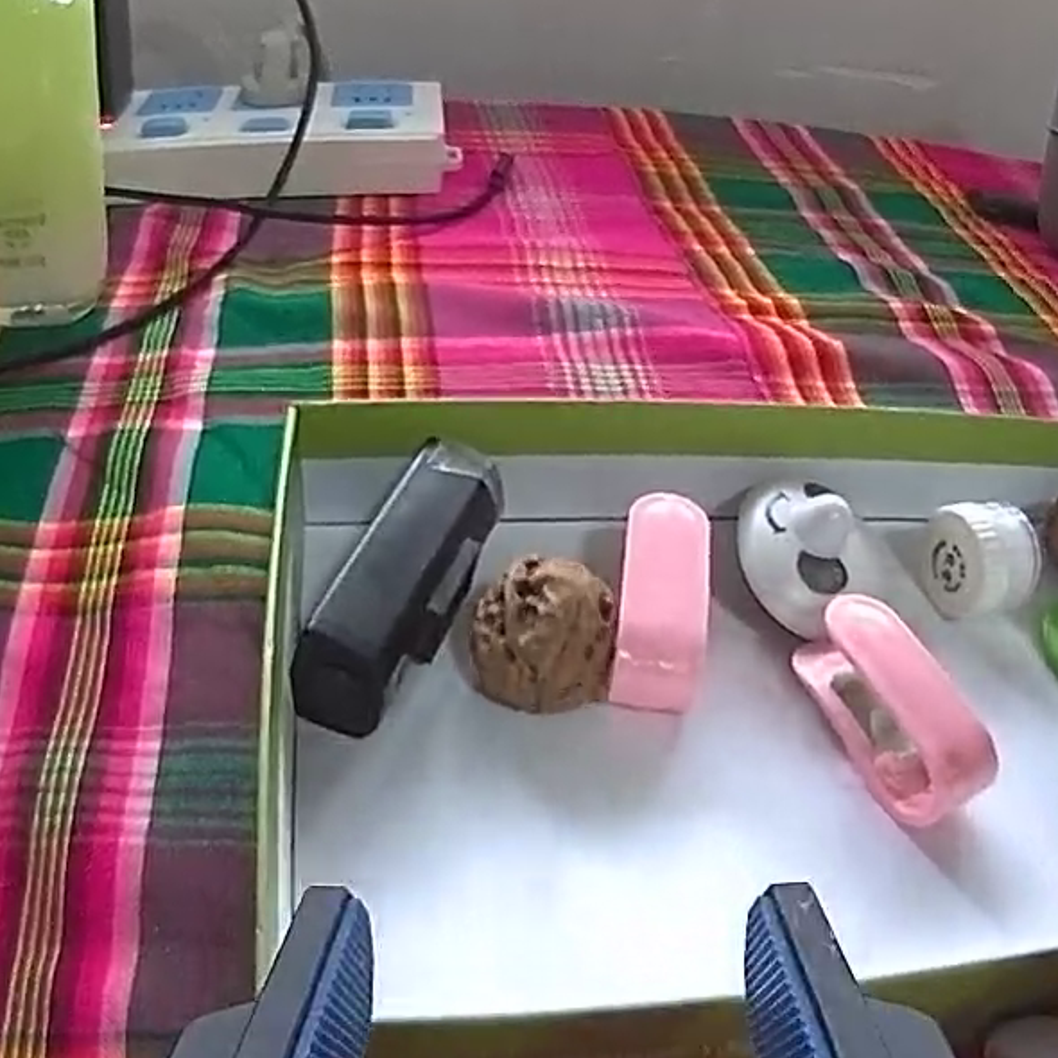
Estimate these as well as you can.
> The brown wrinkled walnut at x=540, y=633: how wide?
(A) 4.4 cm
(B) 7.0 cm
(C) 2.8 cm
(C) 2.8 cm
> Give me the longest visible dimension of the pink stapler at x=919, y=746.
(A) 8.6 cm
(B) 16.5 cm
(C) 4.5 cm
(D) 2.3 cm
(C) 4.5 cm
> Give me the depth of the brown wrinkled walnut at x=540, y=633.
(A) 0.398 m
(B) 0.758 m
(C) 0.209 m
(C) 0.209 m
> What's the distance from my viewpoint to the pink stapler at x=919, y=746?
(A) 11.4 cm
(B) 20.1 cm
(B) 20.1 cm
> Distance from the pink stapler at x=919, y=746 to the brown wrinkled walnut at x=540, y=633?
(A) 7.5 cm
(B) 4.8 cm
(A) 7.5 cm
